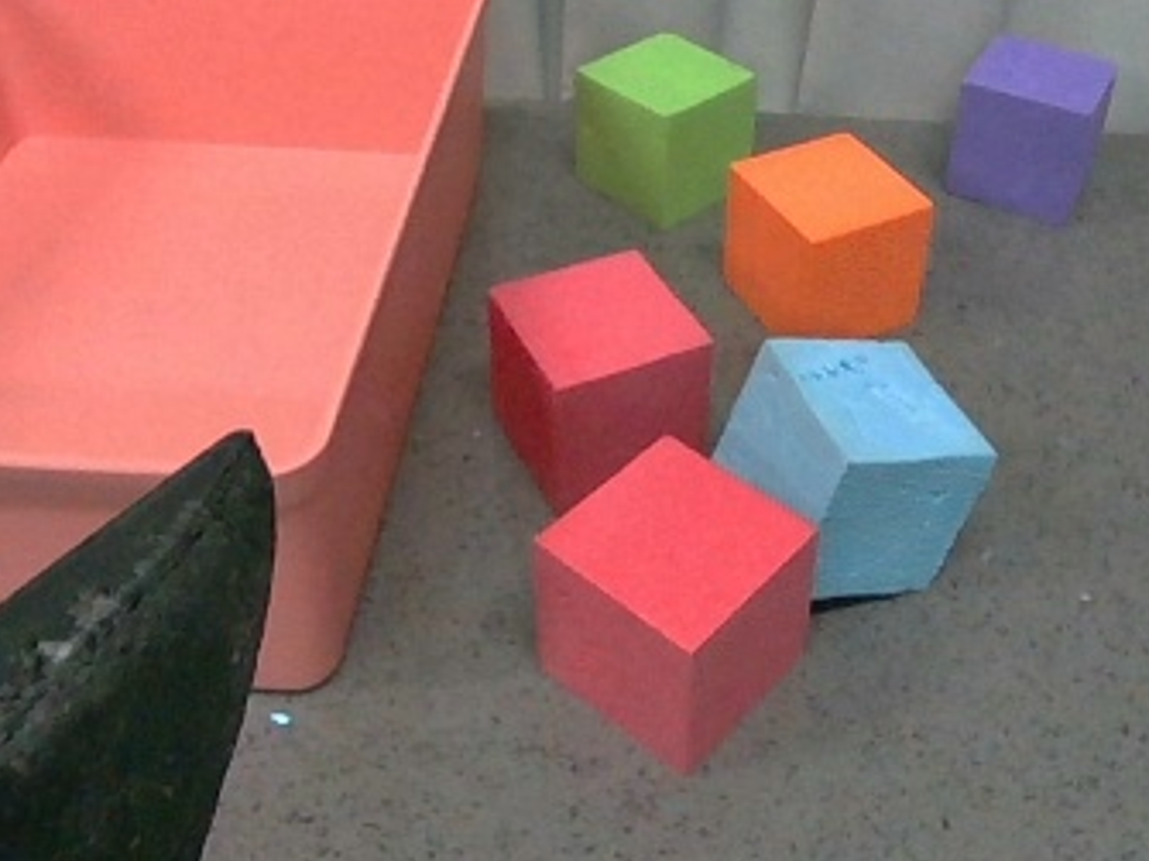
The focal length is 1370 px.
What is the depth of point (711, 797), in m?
0.387
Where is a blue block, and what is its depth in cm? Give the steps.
Location: (842, 430)
Opposite edges: (761, 352), (942, 567)
Apparent size = √((942 - 761)² + (567 - 352)²) = 281 px
Real size ≈ 9.2 cm
Distance = focal length · real size / apparent size = 1370 · 9.2 / 281 = 44.9 cm
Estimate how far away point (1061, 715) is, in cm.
41.7
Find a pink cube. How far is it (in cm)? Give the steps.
Location: (677, 578)
Opposite edges: (566, 513), (780, 674)
Apparent size = √((780 - 566)² + (674 - 513)²) = 268 px
Real size ≈ 8.1 cm
Distance = focal length · real size / apparent size = 1370 · 8.1 / 268 = 41.4 cm
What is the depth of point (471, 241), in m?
0.614
